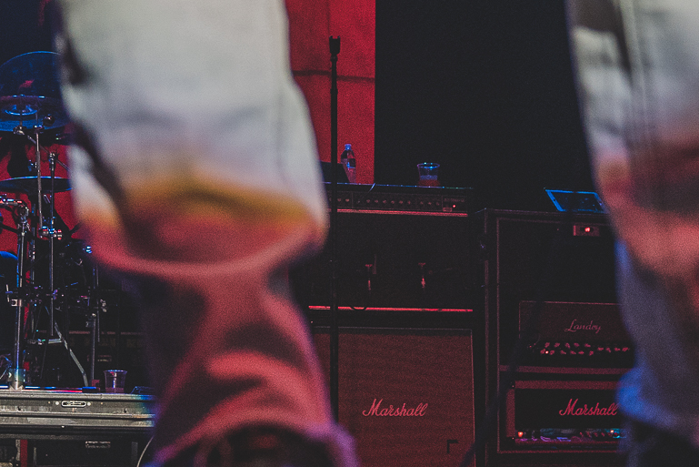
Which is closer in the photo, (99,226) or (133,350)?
(99,226)

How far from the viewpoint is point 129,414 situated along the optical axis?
3.85 meters

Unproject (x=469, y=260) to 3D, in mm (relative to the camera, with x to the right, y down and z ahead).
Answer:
(417, 94, 3868)

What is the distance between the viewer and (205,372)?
67cm

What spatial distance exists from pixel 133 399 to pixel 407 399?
0.92 metres

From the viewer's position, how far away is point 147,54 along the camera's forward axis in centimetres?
66

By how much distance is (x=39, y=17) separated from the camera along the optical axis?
550cm

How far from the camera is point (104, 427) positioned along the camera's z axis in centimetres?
385

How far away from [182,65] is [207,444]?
0.22m

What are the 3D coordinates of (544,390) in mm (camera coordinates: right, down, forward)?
(663, 536, 3787)

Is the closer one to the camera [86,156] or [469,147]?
[86,156]

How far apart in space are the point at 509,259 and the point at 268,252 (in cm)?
328

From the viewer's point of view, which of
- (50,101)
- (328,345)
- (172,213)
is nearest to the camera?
(172,213)

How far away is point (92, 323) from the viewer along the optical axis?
4381mm

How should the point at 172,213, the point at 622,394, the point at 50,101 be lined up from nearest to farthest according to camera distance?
the point at 172,213 → the point at 622,394 → the point at 50,101

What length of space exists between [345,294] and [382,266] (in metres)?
0.16

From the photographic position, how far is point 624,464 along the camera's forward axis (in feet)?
12.7

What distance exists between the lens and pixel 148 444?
3.86 meters

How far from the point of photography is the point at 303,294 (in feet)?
12.2

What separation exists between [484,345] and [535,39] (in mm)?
1774

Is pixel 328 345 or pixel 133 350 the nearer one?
pixel 328 345

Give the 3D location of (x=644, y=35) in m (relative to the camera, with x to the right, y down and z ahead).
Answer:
(0.18, -0.12, 0.67)

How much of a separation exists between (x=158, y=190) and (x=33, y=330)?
13.9 feet
